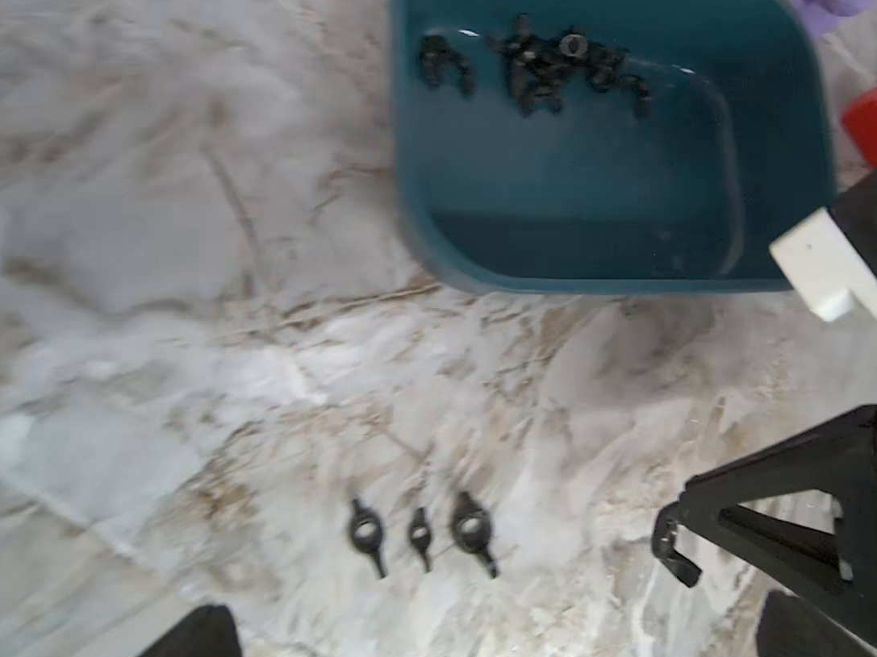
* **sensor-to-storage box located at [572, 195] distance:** 31.0 centimetres
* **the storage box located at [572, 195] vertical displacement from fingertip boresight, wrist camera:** up: 0.8 centimetres
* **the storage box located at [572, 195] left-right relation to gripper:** right
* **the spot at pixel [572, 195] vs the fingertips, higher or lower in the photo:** higher
